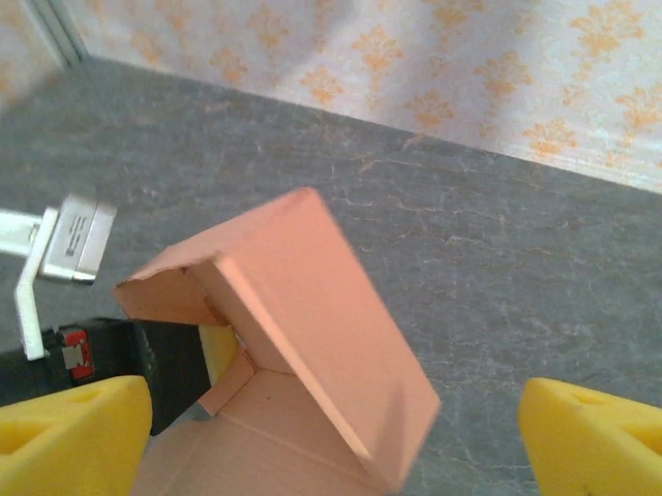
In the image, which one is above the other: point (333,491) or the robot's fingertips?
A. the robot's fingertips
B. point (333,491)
A
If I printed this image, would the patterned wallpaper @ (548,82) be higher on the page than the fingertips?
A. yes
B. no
A
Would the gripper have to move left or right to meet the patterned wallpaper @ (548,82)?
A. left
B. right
B
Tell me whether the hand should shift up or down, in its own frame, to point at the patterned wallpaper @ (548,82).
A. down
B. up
B
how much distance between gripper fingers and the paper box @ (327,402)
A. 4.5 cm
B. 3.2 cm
B
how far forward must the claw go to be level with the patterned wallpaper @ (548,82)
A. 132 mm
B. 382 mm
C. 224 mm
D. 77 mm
B
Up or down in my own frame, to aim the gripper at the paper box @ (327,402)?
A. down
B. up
A
